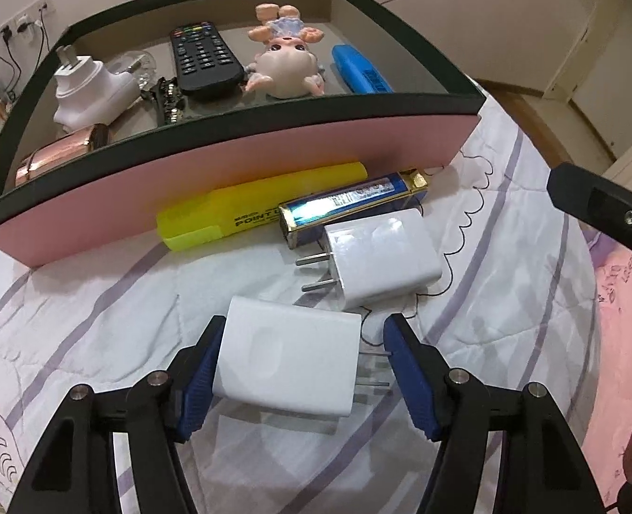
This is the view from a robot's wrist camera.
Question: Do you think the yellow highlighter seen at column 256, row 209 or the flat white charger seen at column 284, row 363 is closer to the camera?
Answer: the flat white charger

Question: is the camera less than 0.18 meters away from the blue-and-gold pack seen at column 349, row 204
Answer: yes

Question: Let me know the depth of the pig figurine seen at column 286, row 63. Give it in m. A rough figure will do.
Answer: 0.14 meters

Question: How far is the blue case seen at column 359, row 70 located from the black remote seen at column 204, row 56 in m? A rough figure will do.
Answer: 0.11 meters

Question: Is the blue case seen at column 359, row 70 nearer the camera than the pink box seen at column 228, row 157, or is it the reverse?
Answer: the pink box

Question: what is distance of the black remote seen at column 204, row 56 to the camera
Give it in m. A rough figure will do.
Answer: 0.16 meters

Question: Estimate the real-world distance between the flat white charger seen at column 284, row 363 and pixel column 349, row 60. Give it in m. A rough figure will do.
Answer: 0.20 meters

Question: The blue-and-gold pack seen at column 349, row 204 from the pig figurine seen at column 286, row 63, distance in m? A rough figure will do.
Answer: 0.09 meters

